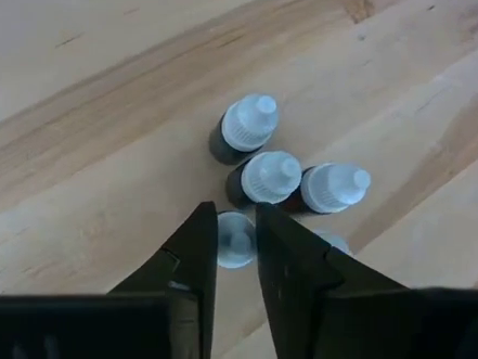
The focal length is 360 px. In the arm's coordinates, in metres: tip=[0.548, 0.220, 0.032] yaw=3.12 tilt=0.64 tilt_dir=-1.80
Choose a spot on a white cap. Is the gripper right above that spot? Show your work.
White cap: at (249, 120)
Going straight down, the gripper lands at: (241, 223)
Offset right in the picture ≈ 0.002 m
Offset up in the picture ≈ 0.031 m
Picture right, in the arm's axes = (cos(yaw), sin(yaw)) = (cos(3.12), sin(3.12)) = (-1.000, 0.022)
Picture up, in the arm's axes = (-sin(yaw), cos(yaw)) = (-0.022, -1.000)
Move = offset right * picture right + offset up * picture up = 0.002 * (-1.000, 0.022) + 0.031 * (-0.022, -1.000) = (-0.003, -0.031) m
Goal = tip + move = (0.548, 0.220) + (-0.003, -0.031) = (0.545, 0.189) m
Length of the move = sqrt((-0.003)^2 + (-0.031)^2) = 0.031 m
Lined up (within 0.02 m)? 0.031 >= 0.02, so no
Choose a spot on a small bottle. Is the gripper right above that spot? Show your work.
Small bottle: at (265, 179)
Going straight down, the gripper lands at: (241, 223)
Offset right in the picture ≈ 0.008 m
Offset up in the picture ≈ 0.013 m
Picture right, in the arm's axes = (cos(yaw), sin(yaw)) = (cos(3.12), sin(3.12)) = (-1.000, 0.022)
Picture up, in the arm's axes = (-sin(yaw), cos(yaw)) = (-0.022, -1.000)
Move = offset right * picture right + offset up * picture up = 0.008 * (-1.000, 0.022) + 0.013 * (-0.022, -1.000) = (-0.008, -0.013) m
Goal = tip + move = (0.548, 0.220) + (-0.008, -0.013) = (0.540, 0.207) m
Length of the move = sqrt((-0.008)^2 + (-0.013)^2) = 0.015 m
Lined up (within 0.02 m)? 0.015 < 0.02, so yes
